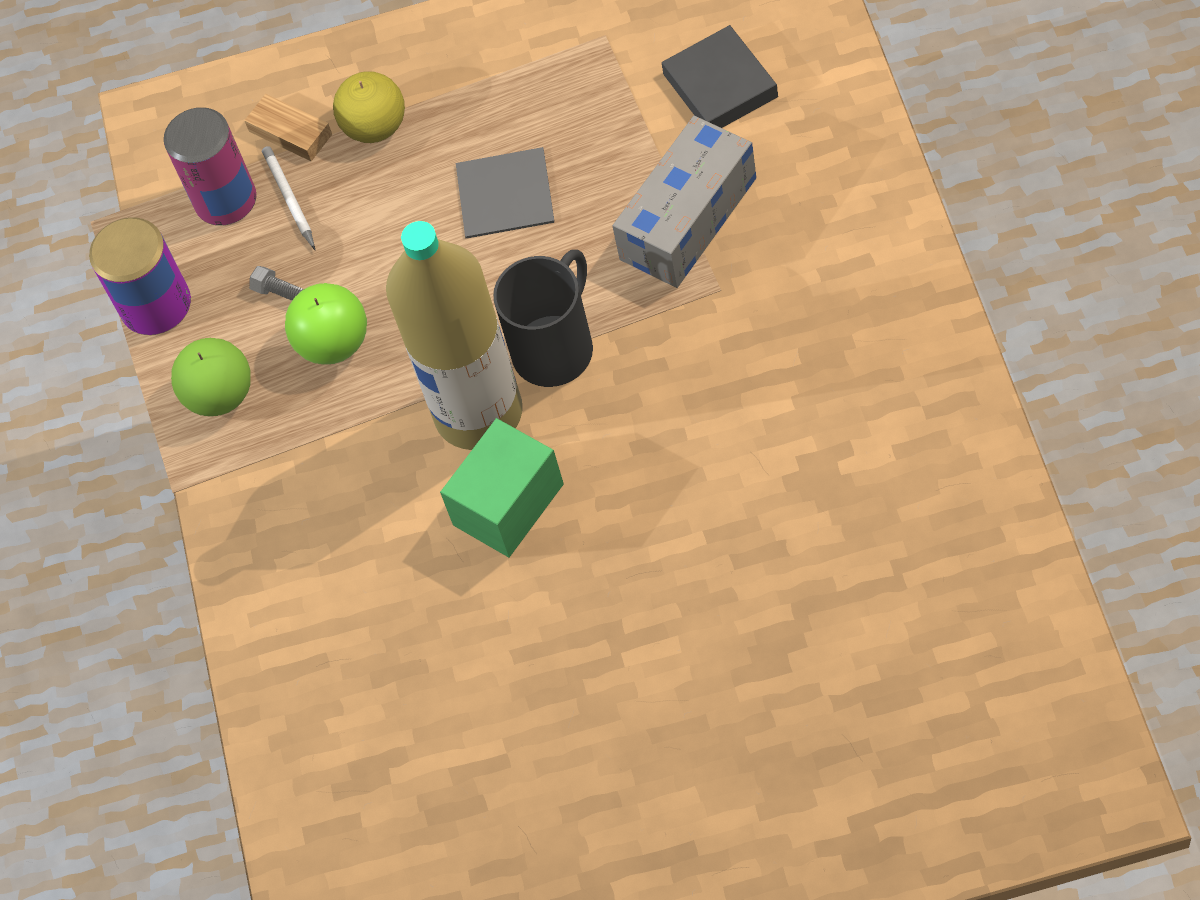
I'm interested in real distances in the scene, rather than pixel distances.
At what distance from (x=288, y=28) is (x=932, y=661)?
1.86 metres

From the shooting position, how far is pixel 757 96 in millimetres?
2541

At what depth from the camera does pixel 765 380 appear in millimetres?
2408

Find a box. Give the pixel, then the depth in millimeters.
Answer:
(502,487), 2307 millimeters

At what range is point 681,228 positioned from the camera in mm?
2424

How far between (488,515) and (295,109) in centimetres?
55.9

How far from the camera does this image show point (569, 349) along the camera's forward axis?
2.39 metres

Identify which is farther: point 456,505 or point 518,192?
point 518,192

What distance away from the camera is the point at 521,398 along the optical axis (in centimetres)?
242.8

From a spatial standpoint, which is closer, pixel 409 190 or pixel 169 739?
pixel 409 190

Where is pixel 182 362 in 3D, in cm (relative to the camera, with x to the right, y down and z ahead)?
(-40.3, -8.4, 241.9)

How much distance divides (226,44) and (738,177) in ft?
4.87

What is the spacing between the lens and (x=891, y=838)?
217.8 centimetres

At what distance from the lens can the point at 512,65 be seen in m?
2.62

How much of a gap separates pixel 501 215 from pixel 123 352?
1.13 metres

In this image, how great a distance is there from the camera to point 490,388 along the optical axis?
232.7 centimetres

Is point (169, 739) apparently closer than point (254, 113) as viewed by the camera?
No

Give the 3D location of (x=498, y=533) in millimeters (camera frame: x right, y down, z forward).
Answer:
(-94, 77, 2309)
